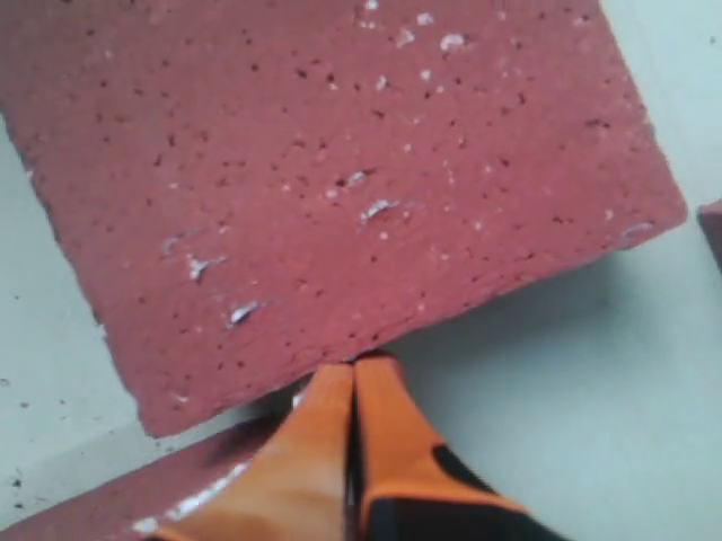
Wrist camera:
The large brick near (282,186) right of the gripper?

Nope

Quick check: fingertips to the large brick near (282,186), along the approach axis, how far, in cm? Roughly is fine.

Around 1 cm

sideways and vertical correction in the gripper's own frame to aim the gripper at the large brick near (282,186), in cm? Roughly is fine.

2 cm left and 4 cm up

